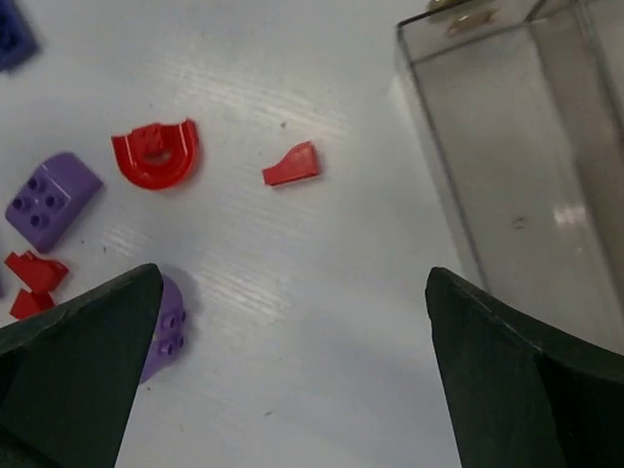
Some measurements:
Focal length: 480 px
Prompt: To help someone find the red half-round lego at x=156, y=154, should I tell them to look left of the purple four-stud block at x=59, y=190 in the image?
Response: no

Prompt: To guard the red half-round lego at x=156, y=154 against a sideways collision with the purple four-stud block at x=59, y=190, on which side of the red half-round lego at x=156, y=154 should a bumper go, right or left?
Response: left

